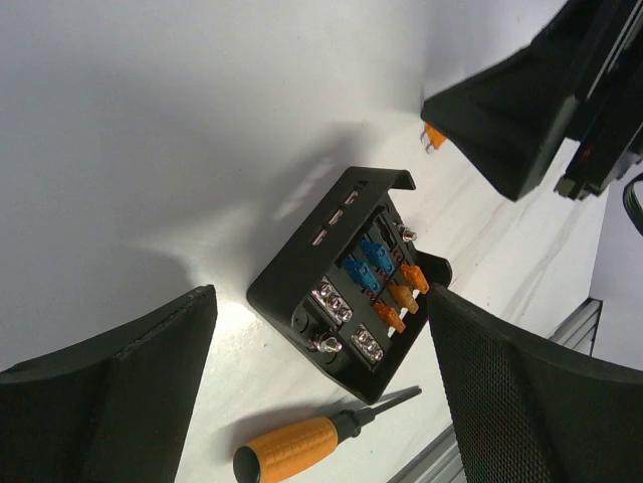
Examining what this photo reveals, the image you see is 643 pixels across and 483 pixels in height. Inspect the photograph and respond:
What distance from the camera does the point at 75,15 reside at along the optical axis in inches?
4.41

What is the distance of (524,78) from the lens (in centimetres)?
17.2

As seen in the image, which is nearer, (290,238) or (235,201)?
(235,201)

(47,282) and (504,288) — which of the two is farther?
(504,288)

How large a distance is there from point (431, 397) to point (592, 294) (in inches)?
20.23

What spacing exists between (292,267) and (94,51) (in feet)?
0.33

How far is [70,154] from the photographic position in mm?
118

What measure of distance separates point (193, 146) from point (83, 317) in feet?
0.23

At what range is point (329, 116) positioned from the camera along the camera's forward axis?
181mm

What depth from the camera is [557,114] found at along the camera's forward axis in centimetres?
15.4

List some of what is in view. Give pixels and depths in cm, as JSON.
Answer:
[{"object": "fuse box", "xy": [348, 302], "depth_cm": 17.6}]

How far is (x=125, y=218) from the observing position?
0.433 ft

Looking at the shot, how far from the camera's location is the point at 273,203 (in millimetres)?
171

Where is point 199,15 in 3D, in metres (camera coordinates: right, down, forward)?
(-0.042, -0.078, 0.134)

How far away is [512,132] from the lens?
182mm

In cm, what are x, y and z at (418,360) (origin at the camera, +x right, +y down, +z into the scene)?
(6.9, 8.4, 28.1)

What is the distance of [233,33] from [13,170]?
86mm

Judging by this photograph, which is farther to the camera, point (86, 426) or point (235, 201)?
point (235, 201)
